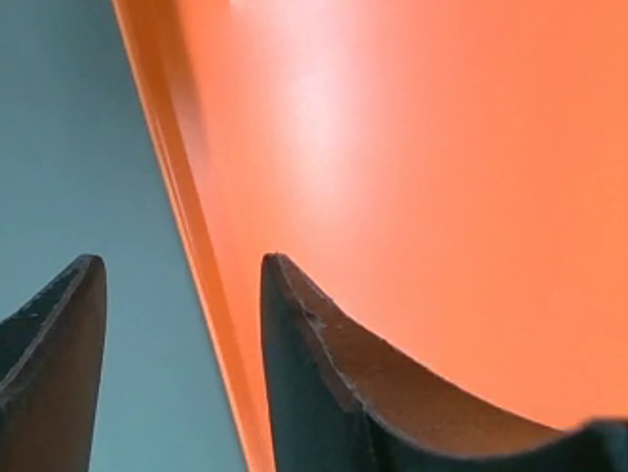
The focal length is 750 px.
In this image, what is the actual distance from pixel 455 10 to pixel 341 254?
0.073 meters

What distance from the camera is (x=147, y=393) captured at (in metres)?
0.226

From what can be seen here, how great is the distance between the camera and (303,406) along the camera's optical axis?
3.75 inches

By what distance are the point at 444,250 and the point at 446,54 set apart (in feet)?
0.196

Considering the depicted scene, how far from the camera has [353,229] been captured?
0.212m

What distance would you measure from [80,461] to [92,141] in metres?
0.089

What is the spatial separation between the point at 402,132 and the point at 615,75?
5.9 centimetres

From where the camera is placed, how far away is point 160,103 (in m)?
0.178

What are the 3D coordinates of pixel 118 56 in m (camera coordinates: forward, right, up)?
(0.170, -0.046, 0.043)

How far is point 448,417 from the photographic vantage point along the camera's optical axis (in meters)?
0.077

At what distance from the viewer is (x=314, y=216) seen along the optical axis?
8.13 inches

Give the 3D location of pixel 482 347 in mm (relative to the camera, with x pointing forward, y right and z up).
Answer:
(248, 52, -34)

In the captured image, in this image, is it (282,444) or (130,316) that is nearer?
(282,444)

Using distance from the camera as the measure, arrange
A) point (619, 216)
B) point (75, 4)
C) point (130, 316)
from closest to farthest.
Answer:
point (75, 4), point (130, 316), point (619, 216)

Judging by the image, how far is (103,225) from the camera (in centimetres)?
19.2

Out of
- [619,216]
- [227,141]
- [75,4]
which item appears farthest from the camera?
[619,216]

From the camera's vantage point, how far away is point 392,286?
0.743 ft

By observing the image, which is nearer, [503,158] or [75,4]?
[75,4]

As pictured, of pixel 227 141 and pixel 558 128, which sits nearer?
pixel 227 141

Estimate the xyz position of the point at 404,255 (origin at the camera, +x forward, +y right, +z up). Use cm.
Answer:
(22.2, 2.5, -0.5)

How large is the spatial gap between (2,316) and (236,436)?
86 mm

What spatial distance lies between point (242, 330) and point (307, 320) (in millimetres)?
115

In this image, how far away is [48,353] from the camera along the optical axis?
9.2cm
